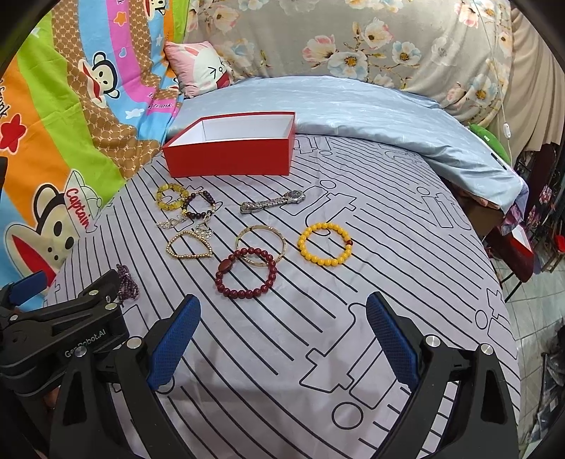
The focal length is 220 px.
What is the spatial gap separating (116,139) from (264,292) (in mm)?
538

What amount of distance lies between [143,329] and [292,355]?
151mm

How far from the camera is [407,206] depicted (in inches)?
11.70

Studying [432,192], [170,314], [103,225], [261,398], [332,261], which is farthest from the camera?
[432,192]

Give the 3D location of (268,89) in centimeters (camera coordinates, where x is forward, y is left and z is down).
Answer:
(81.7, 6.9, -66.1)

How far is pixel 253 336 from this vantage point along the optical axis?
180 millimetres

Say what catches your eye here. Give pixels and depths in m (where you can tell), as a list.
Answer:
- empty red box (230, 161): 0.340 m
- gold bangle (261, 247)
- silver watch (274, 202): 0.301 m
- red bead bracelet (245, 277)
- orange bead bracelet (325, 249)
- pink pillow (200, 67): 0.759 m

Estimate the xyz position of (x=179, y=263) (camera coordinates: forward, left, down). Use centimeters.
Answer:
(23.7, 12.3, 3.1)

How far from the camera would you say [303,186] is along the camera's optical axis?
1.086 ft

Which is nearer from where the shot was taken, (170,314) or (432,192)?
(170,314)

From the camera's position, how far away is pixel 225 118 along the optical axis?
44.9 cm

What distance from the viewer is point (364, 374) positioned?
0.150 meters

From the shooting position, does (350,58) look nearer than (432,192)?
No

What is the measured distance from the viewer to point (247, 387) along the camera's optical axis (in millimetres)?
146

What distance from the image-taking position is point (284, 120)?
1.462 feet

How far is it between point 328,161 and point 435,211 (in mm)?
214

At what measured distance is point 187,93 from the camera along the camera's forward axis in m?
0.797

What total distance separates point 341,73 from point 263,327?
4.276ft
